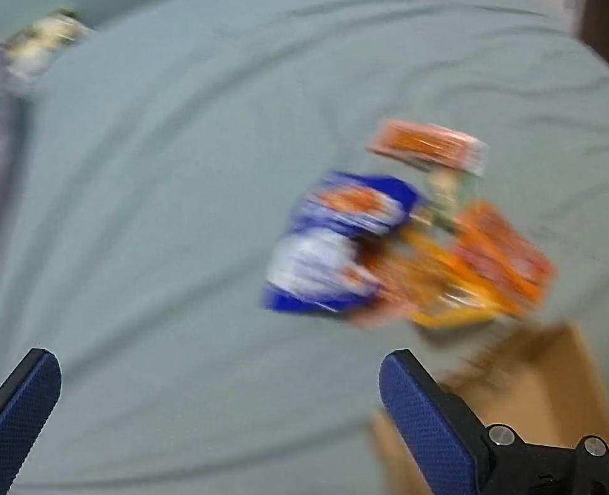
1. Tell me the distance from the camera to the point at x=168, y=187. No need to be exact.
444 mm
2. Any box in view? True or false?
true
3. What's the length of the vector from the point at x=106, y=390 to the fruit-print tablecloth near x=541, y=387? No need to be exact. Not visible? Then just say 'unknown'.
unknown
